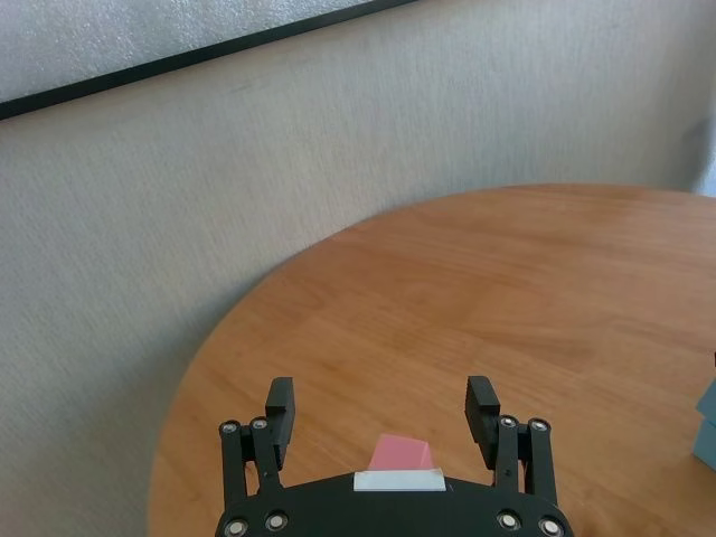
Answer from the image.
The range from the camera to the spot at x=379, y=52 is 53 cm.
The range from the camera to the pink block at x=401, y=453 is 26 cm.
The range from the camera to the spot at x=668, y=489 is 24 cm.
The range from the camera to the spot at x=44, y=488 is 49 cm.
The range from the camera to the spot at x=310, y=294 is 48 cm.
The range from the camera to the spot at x=206, y=450 is 33 cm.
